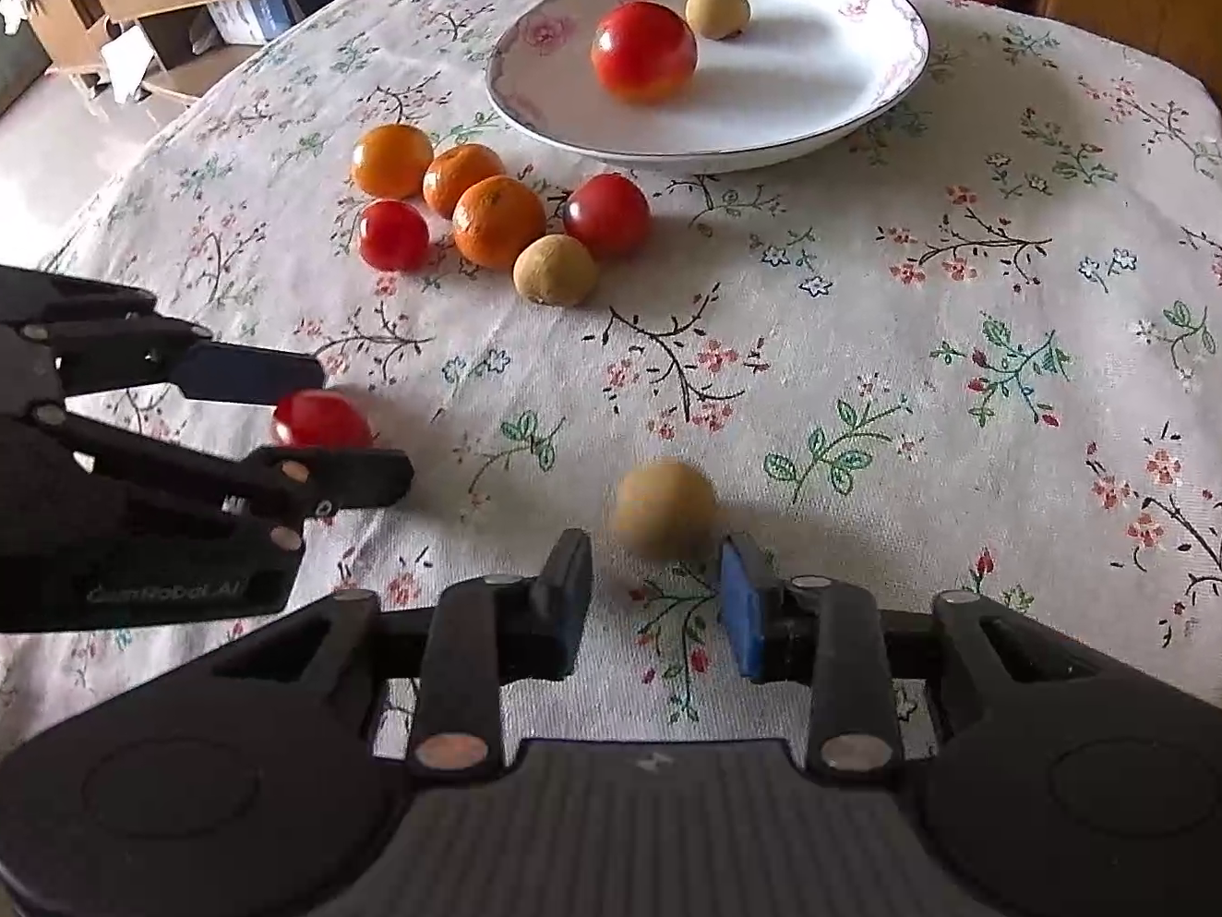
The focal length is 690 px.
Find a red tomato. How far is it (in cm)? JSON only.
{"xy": [644, 53], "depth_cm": 24.5}
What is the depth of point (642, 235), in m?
0.23
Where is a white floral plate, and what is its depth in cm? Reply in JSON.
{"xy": [833, 44], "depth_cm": 27.3}
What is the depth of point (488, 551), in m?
0.18
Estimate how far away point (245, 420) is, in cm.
21.8
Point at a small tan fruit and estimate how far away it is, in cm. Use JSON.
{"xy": [557, 270], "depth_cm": 20.9}
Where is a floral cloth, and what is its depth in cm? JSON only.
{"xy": [962, 344], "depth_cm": 19.1}
